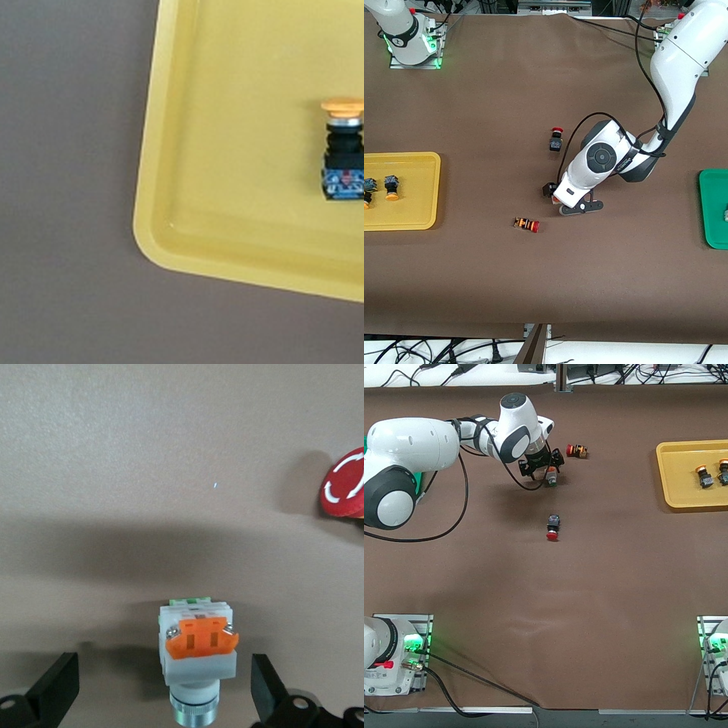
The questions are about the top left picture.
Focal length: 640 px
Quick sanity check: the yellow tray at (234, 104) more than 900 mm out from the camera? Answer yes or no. No.
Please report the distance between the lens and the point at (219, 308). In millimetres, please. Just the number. 560
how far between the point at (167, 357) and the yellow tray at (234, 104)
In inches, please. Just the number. 9.3
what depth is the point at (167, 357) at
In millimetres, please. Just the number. 579
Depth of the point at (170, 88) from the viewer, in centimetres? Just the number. 50.3
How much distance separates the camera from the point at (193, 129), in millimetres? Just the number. 531
